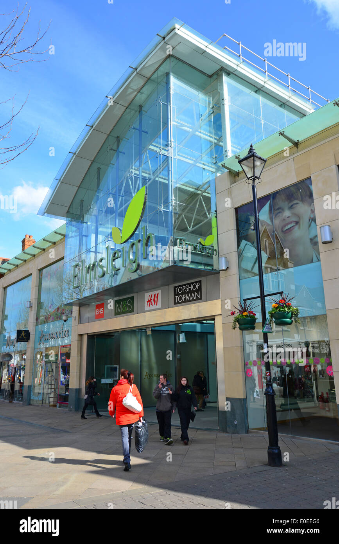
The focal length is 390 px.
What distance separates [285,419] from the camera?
10898mm

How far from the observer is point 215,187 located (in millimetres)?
14391

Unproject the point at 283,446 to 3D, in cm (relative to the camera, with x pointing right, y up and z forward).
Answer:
(276, -422, 954)

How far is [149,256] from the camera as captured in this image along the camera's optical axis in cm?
1391

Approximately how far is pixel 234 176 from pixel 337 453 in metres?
8.99

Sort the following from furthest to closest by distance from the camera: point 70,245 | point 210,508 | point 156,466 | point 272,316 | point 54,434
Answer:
point 70,245, point 54,434, point 272,316, point 156,466, point 210,508

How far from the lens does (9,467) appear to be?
7980 millimetres

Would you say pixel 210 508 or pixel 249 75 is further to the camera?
pixel 249 75

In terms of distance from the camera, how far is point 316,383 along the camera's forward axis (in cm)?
1015

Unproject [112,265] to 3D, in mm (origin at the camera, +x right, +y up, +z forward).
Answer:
(-2383, 269, 16484)

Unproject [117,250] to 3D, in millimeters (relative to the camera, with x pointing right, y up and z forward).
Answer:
(-2148, 896, 16312)

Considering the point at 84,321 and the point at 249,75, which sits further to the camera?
the point at 84,321

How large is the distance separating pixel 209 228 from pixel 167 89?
5738 mm

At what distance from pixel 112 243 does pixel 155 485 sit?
11.6 meters

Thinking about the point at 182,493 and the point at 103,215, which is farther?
the point at 103,215

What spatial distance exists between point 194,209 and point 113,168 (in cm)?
626

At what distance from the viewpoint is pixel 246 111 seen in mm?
16453

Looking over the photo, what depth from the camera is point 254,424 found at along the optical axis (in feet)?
38.8

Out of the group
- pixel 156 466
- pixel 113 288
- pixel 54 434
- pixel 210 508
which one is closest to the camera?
pixel 210 508

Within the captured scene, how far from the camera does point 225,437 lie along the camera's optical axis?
11.3 meters

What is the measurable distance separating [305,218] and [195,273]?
4.11m

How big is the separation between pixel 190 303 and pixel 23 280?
20.1 metres

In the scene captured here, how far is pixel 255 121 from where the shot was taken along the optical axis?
17.0 m
